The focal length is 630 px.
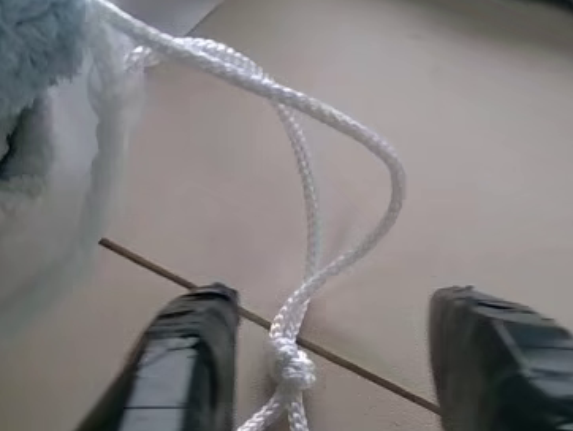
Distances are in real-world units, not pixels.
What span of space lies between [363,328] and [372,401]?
1.9cm

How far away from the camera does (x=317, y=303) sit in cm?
15.3

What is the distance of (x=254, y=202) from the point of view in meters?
0.180

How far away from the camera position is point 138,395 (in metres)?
0.065

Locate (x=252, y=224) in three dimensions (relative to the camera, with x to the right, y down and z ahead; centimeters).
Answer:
(-0.9, 0.3, 17.4)

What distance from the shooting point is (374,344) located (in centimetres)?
14.4

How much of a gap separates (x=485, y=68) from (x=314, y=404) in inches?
6.45

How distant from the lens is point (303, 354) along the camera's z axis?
0.138 m

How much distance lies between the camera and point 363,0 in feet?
0.940

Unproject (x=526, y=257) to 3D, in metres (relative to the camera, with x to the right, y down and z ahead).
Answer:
(0.064, 0.011, 0.168)

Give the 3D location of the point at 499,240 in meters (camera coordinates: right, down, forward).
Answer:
(0.058, 0.007, 0.171)

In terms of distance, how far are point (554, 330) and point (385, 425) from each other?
61 mm

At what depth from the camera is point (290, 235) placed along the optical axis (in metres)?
0.170

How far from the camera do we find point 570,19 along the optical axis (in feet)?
0.923

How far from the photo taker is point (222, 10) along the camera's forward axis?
0.281 metres
